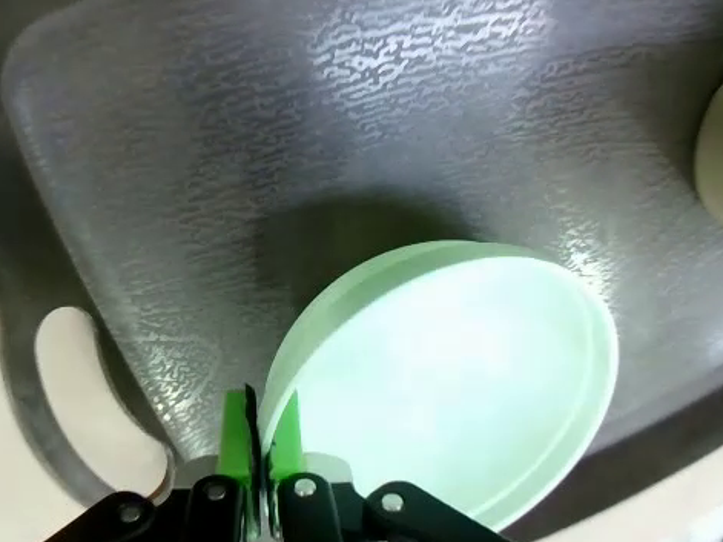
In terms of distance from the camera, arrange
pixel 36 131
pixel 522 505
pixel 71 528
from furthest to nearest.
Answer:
pixel 522 505 > pixel 36 131 > pixel 71 528

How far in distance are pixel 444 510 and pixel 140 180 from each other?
123mm

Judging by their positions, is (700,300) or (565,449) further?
(700,300)

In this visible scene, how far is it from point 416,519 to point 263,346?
10.3cm

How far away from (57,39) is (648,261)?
0.23 m

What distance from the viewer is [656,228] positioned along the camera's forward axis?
20.5 cm

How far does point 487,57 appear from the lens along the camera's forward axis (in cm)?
16.0

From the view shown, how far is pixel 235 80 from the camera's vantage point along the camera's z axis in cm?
14.8

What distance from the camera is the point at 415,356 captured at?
0.18 m

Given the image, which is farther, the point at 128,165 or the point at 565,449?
the point at 565,449

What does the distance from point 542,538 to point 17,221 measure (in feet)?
0.86

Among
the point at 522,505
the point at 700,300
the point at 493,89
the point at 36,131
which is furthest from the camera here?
the point at 700,300

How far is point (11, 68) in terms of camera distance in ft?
0.43

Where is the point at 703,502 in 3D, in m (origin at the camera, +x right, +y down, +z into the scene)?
(0.266, 0.173, 0.344)

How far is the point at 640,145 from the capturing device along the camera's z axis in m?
0.19

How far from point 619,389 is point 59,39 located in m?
0.27

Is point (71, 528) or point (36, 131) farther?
point (36, 131)

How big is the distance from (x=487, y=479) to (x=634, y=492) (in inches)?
4.58

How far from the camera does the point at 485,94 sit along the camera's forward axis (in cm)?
16.6

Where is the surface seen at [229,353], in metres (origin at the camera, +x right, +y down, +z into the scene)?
(-0.045, 0.029, 0.188)

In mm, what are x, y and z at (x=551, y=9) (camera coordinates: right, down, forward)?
(62, -82, 157)

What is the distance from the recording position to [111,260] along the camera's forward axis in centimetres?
16.4

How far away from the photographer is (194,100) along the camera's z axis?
0.15m
